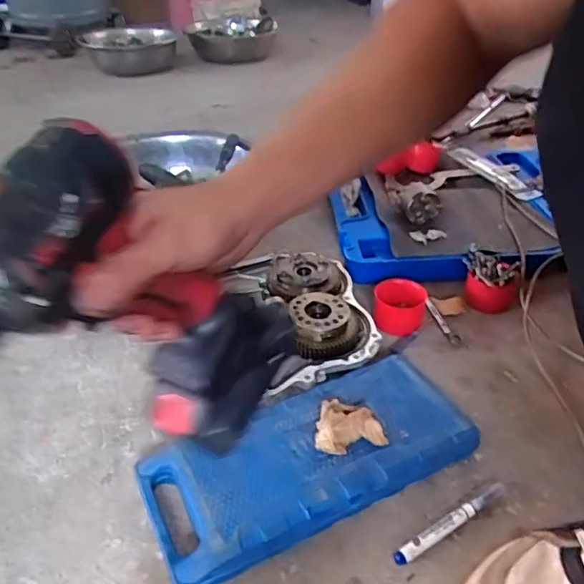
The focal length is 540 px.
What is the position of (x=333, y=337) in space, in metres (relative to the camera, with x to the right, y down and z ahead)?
(0.048, 0.053, 0.635)

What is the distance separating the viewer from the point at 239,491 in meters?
0.49

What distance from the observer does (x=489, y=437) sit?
574mm

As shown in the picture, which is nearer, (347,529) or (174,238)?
(174,238)

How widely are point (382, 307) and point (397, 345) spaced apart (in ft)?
0.18

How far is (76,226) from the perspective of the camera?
261mm

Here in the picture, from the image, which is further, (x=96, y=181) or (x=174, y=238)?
(x=174, y=238)

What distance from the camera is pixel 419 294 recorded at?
2.449 ft

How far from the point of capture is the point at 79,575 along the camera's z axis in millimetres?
463

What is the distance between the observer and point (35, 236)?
25.3 cm

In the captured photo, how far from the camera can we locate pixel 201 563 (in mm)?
435

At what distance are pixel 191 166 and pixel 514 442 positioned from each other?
0.77 meters

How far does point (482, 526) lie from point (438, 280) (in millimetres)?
399

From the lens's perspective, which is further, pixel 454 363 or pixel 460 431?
pixel 454 363

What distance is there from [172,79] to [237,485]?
188.1cm

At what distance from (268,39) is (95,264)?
96.47 inches

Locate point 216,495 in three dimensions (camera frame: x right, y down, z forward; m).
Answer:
(-0.067, 0.180, 0.483)

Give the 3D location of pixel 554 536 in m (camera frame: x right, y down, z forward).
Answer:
(0.210, 0.196, 0.437)

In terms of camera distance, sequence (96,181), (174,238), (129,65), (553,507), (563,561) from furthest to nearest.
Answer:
(129,65) > (553,507) > (563,561) > (174,238) > (96,181)

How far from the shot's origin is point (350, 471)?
50.7 cm

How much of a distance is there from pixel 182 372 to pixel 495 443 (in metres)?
0.37

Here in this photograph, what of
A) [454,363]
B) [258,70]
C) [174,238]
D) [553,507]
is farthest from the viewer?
[258,70]

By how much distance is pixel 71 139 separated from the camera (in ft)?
0.87
